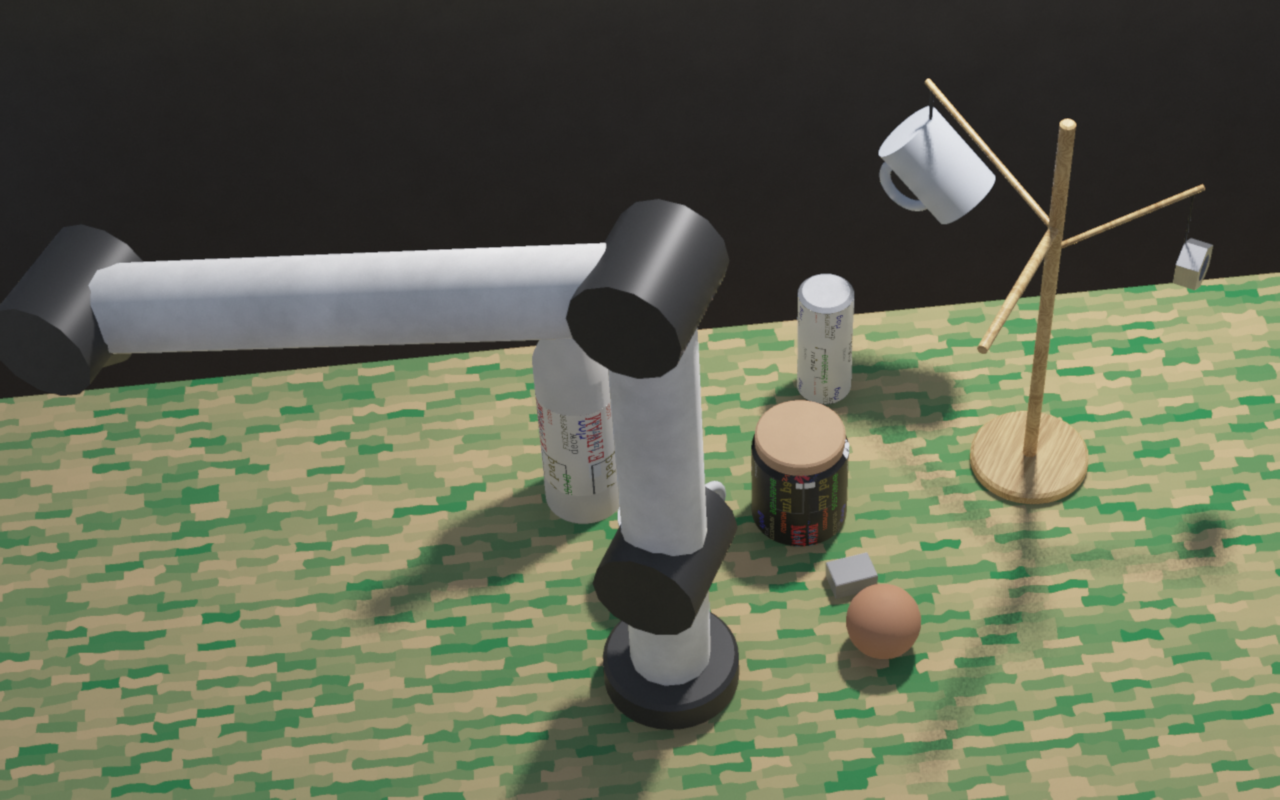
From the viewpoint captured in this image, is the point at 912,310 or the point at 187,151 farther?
the point at 187,151

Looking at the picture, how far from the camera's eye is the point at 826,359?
234.5 centimetres

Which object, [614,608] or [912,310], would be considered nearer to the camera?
[614,608]

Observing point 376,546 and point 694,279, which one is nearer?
point 694,279

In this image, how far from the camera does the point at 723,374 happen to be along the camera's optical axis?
2.43m

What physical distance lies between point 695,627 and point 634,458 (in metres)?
0.23

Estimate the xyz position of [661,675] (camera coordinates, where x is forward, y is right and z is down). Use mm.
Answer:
(2121, 19, 239)

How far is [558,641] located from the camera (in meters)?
2.21

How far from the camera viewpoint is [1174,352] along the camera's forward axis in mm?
2427

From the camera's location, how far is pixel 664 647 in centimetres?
209.0

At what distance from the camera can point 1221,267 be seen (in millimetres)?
2977

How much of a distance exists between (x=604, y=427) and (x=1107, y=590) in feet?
1.58

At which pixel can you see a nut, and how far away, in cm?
[1192,264], 212.5 cm

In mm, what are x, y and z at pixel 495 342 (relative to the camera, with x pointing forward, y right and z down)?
(2947, -174, -69)

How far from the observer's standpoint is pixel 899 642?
2144 mm

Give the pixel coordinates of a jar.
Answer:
(799, 473)

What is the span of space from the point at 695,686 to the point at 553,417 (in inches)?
10.90

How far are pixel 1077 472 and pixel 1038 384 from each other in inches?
4.38

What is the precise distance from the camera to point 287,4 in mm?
2551
